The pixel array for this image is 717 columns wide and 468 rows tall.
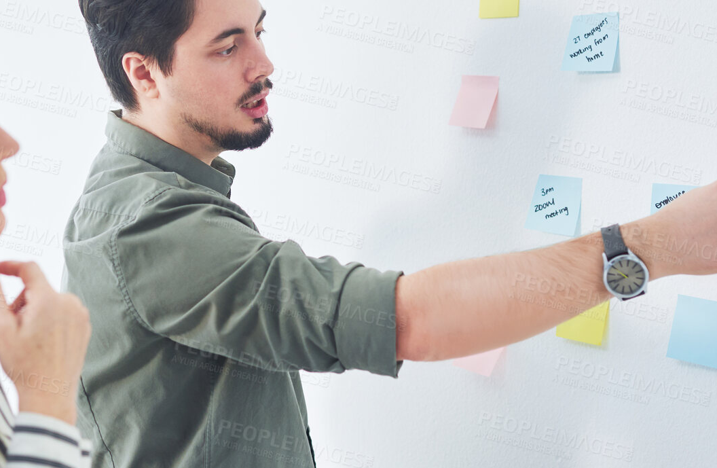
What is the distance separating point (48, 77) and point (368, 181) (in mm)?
952

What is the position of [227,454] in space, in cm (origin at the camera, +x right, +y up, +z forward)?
(-16, -27, 99)

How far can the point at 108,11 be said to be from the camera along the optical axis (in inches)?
43.5

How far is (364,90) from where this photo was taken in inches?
52.6

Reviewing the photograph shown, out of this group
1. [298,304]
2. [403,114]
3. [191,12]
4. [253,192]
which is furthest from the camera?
[253,192]

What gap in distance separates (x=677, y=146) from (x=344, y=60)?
0.56 m

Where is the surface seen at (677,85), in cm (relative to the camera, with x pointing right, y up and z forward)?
(39, 18, 103)

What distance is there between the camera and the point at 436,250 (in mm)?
1268

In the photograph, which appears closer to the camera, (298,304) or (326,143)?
(298,304)

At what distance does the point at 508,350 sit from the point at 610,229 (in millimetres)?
406

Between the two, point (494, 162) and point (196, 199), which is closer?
point (196, 199)

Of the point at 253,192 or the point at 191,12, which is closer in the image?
the point at 191,12

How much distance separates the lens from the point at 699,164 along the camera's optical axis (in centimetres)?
102

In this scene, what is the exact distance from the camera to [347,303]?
80 cm

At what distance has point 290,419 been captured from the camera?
1.06 m

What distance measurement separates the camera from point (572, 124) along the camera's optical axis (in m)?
1.11

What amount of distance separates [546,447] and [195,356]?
1.71 feet

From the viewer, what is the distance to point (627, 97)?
1.07m

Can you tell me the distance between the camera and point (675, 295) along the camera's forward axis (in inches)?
41.3

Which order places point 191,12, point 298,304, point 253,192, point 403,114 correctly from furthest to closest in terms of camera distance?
point 253,192, point 403,114, point 191,12, point 298,304

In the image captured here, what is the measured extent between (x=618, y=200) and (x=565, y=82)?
173 mm

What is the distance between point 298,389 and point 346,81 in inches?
20.8

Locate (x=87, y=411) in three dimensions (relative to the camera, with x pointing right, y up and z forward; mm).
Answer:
(-362, -238, 1056)
